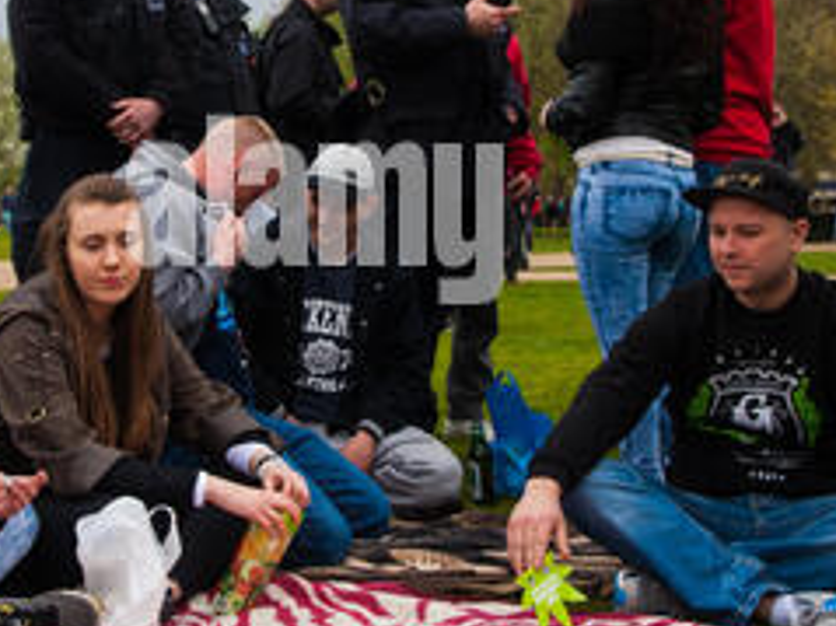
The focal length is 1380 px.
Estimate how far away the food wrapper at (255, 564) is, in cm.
370.3
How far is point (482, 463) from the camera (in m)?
5.109
